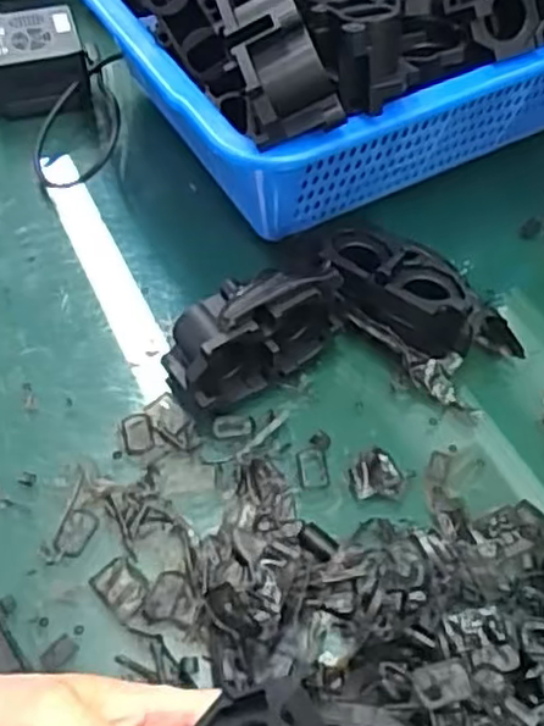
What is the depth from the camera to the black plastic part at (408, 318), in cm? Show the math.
Opposite edges: (319, 257), (459, 399)
Real span across the line of sight ≈ 12.0 cm
Span in the image = √((459 − 319)² + (399 − 257)²) = 199 px
Focal length ≈ 810 px
Depth = focal length × real span ÷ span in the image = 810 × 12.0 ÷ 199 = 48.8 cm
